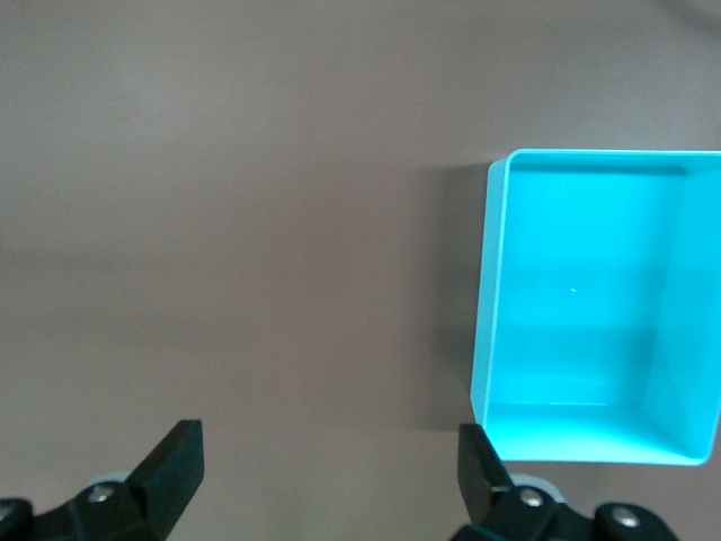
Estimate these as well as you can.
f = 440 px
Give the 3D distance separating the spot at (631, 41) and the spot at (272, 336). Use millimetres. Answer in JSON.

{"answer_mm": 522}

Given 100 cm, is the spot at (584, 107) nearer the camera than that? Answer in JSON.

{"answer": true}

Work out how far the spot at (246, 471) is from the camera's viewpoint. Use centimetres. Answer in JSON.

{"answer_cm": 59.6}

